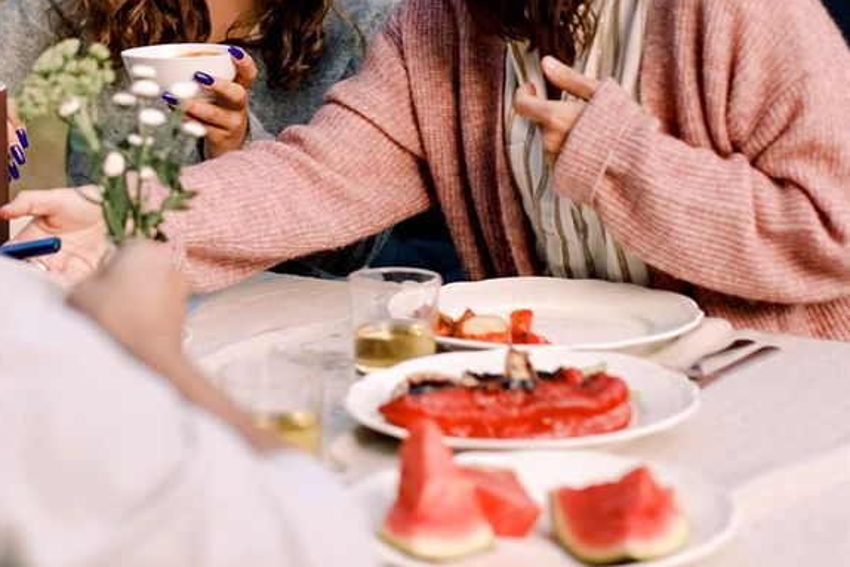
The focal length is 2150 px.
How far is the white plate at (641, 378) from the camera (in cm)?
215.4
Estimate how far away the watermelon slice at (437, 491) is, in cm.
174.5
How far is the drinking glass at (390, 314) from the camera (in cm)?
232.6
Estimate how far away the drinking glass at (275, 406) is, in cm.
189.2
